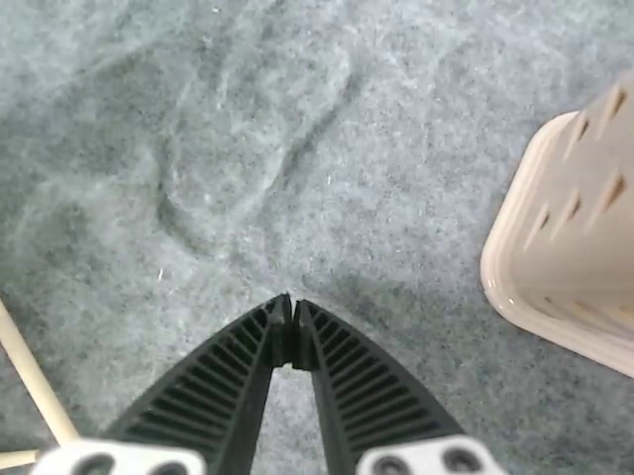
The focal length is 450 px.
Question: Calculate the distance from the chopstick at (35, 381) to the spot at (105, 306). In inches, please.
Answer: 1.2

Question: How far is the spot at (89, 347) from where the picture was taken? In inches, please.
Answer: 5.8

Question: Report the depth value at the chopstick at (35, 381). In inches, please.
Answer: 5.7

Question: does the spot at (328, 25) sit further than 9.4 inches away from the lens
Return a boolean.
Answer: False

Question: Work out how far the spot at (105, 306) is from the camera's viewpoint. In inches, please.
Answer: 5.9

